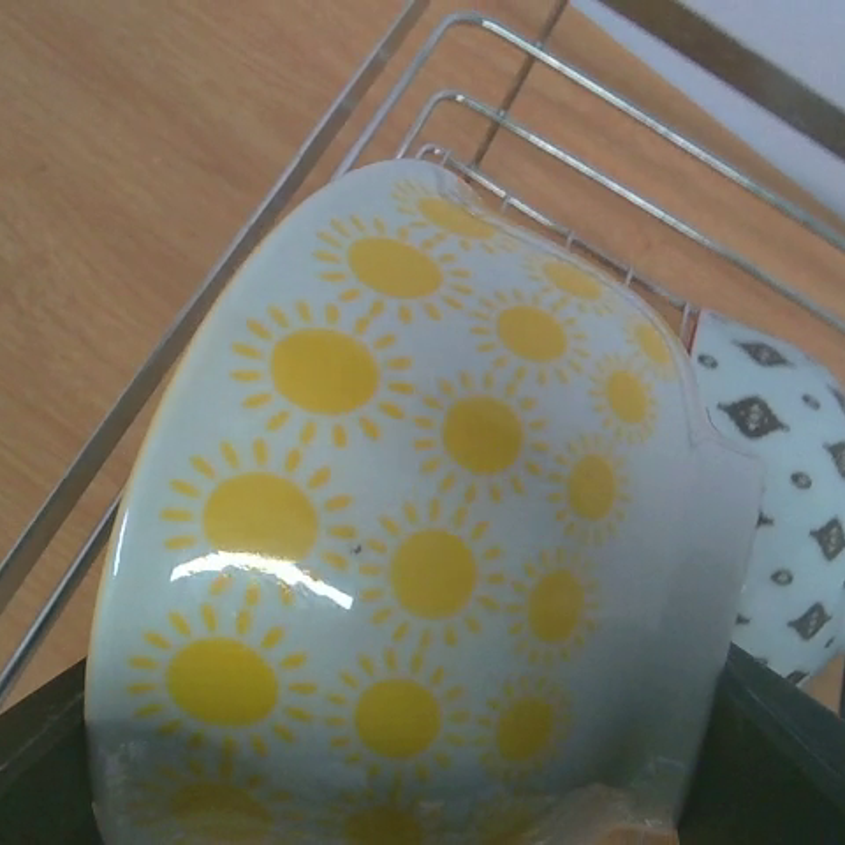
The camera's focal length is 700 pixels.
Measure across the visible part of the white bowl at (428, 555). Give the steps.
Real size ~ 6.4 cm
Edges: (132, 474), (734, 606)
Size in the image = sqrt((734 - 132)**2 + (606 - 474)**2) = 616 px
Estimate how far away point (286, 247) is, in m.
0.073
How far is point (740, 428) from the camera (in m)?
0.147
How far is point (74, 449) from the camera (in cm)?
22.2
